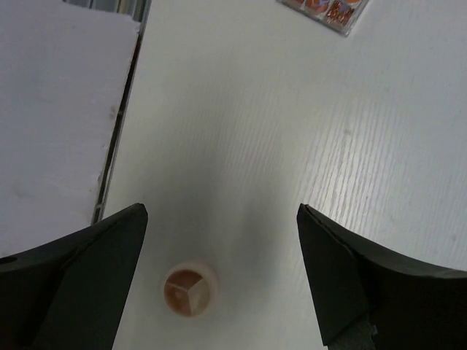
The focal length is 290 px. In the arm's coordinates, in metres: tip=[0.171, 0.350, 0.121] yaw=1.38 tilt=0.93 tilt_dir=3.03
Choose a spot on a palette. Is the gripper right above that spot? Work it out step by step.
Palette: at (338, 14)
Spot straight below the gripper: (240, 202)
Error right in the picture ≈ 0.085 m
Error up in the picture ≈ 0.163 m
Picture right, in the arm's axes = (cos(yaw), sin(yaw)) = (cos(1.38), sin(1.38)) = (0.190, 0.982)
Picture up, in the arm's axes = (-sin(yaw), cos(yaw)) = (-0.982, 0.190)
Move = error right × picture right + error up × picture up = 0.085 × (0.190, 0.982) + 0.163 × (-0.982, 0.190) = (-0.144, 0.114) m
New position = tip + move = (0.171, 0.350) + (-0.144, 0.114) = (0.027, 0.464) m
Length of the move = √((-0.144)² + 0.114²) = 0.184 m
Lined up (within 0.02 m)? 0.184 ≥ 0.02, so no
